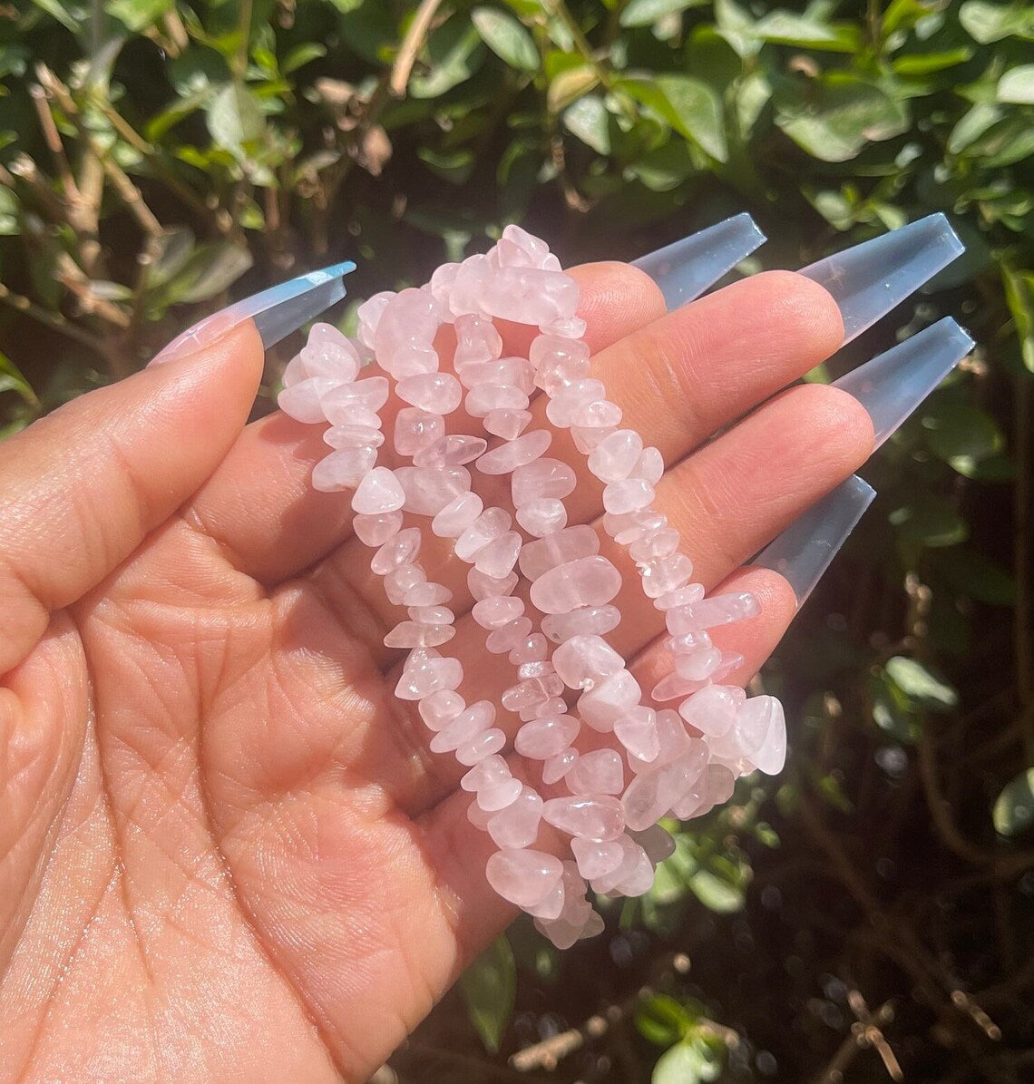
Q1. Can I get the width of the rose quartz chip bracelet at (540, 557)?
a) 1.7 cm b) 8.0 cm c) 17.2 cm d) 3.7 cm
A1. d

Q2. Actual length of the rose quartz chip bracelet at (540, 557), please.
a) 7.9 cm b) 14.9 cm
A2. a

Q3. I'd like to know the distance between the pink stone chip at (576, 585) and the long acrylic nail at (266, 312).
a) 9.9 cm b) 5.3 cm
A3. b

